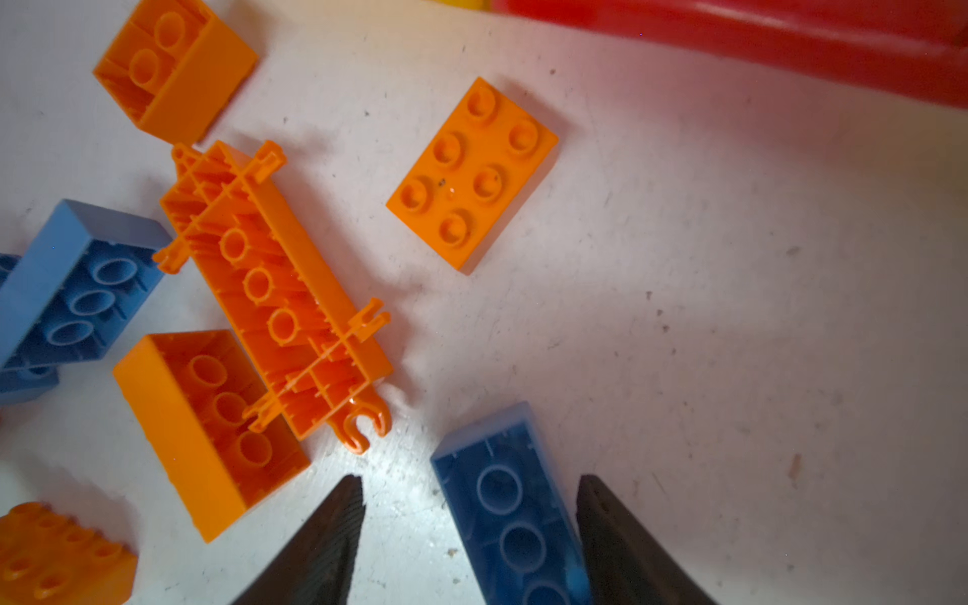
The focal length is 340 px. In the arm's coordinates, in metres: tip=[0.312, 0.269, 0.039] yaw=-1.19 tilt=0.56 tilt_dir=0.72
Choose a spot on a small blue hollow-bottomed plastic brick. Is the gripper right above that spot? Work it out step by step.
Small blue hollow-bottomed plastic brick: pixel (489, 461)
Where the gripper would land: (468, 479)
Gap right in the picture ≈ 0.006 m
Gap up in the picture ≈ 0.006 m
Picture right, in the arm's axes = (cos(yaw), sin(yaw)) = (cos(-1.19), sin(-1.19)) = (0.372, -0.928)
Picture up, in the arm's axes = (-sin(yaw), cos(yaw)) = (0.928, 0.372)
Move = gap right × picture right + gap up × picture up = 0.006 × (0.372, -0.928) + 0.006 × (0.928, 0.372) = (0.008, -0.003) m
Target = tip + move = (0.312, 0.269) + (0.008, -0.003) = (0.320, 0.266) m
Length of the move = √(0.008² + (-0.003)²) = 0.009 m
Lined up (within 0.02 m)? 0.009 < 0.02, so yes
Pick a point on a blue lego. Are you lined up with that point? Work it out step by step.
Blue lego: pixel (85, 276)
Where the gripper would land: (468, 479)
Gap right in the picture ≈ -0.150 m
Gap up in the picture ≈ 0.062 m
Picture right, in the arm's axes = (cos(yaw), sin(yaw)) = (cos(-1.19), sin(-1.19)) = (0.372, -0.928)
Picture up, in the arm's axes = (-sin(yaw), cos(yaw)) = (0.928, 0.372)
Move = gap right × picture right + gap up × picture up = -0.150 × (0.372, -0.928) + 0.062 × (0.928, 0.372) = (0.002, 0.162) m
Target = tip + move = (0.312, 0.269) + (0.002, 0.162) = (0.314, 0.431) m
Length of the move = √(0.002² + 0.162²) = 0.162 m
Lined up (within 0.02 m)? 0.162 ≥ 0.02, so no
